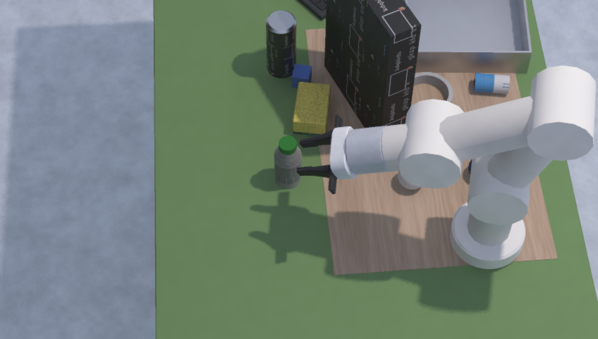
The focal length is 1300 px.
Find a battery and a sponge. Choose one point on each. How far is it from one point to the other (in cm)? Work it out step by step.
Battery: pixel (491, 83), depth ≈ 231.3 cm
Sponge: pixel (311, 109), depth ≈ 226.8 cm
Offset across the image ≈ 32.5 cm
Depth offset = 231.3 - 226.8 = 4.5 cm
Straight-line distance = √(offset across the image² + depth offset²) = √(32.5² + 4.5²) = 32.8 cm
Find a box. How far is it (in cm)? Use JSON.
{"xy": [373, 57], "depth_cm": 211.5}
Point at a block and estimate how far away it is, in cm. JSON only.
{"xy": [300, 75], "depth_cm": 231.9}
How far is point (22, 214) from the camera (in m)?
3.07
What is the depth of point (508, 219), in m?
2.02
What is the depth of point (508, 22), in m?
2.43
